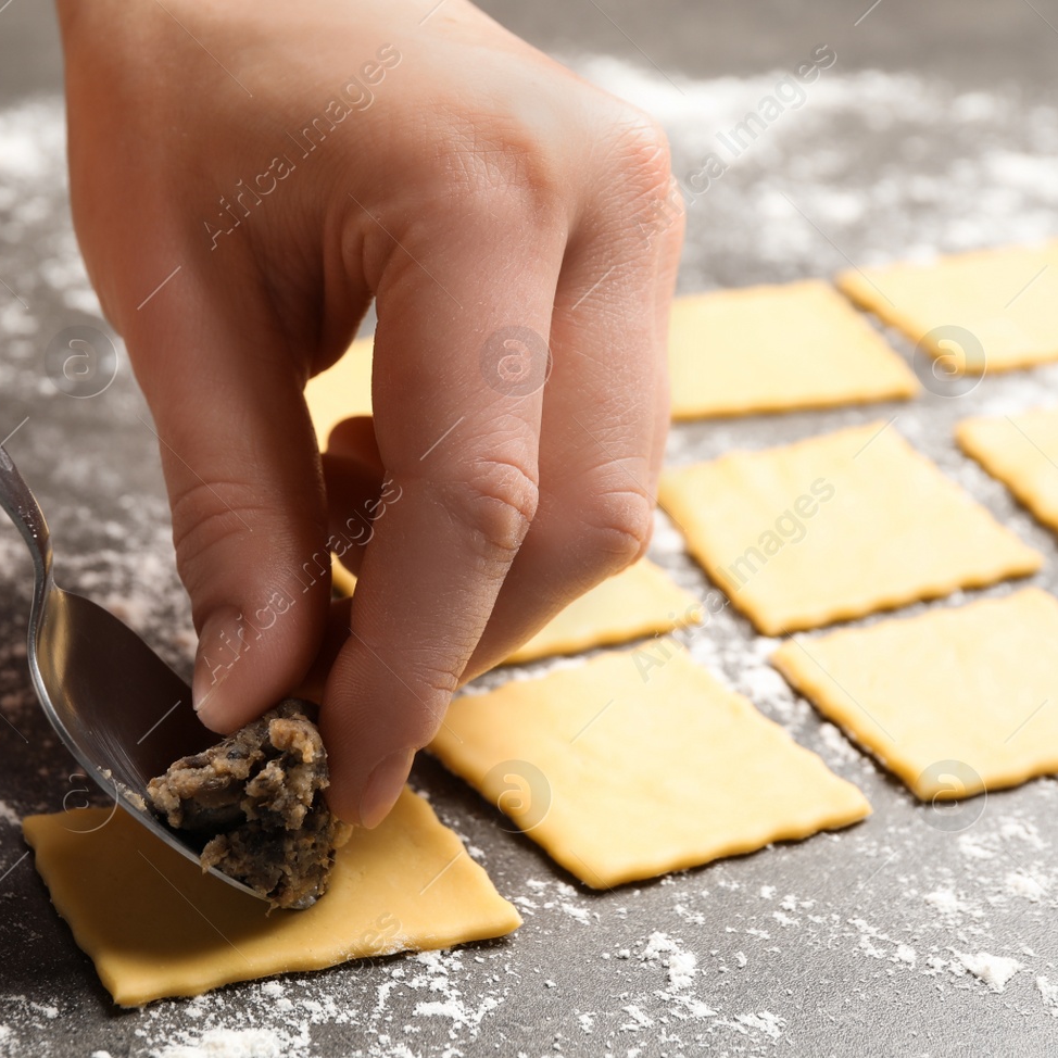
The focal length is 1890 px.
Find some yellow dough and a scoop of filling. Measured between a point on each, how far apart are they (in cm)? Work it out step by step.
Yellow dough: pixel (240, 930), depth ≈ 24.9 cm
Scoop of filling: pixel (261, 807), depth ≈ 24.2 cm
Difference across the image ≈ 1.7 cm
Depth difference = 24.9 − 24.2 = 0.7 cm
Distance = √(difference across the image² + depth difference²) = √(1.7² + 0.7²) = 1.8 cm
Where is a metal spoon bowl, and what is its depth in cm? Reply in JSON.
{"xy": [95, 664], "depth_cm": 25.8}
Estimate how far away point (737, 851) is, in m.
0.27
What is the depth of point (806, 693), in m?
0.30
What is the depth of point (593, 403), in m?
0.25
